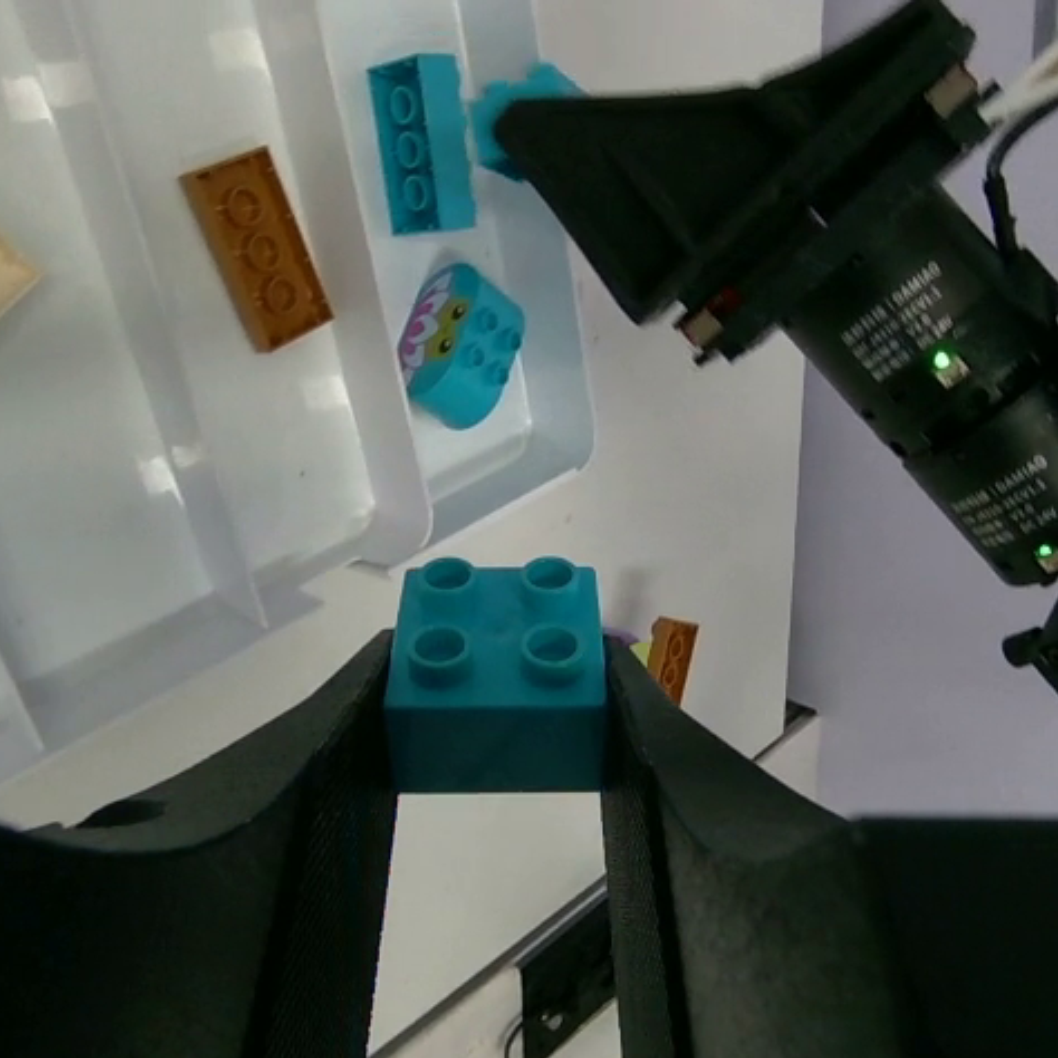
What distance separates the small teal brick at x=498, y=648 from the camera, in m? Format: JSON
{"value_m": 0.131}
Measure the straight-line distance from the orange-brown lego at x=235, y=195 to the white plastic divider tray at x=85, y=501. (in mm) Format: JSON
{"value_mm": 115}
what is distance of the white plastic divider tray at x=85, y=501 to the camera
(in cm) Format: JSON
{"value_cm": 28.6}
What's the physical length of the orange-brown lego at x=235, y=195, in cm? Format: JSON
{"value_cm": 6.3}
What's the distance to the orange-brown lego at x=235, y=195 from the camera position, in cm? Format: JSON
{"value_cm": 29.7}
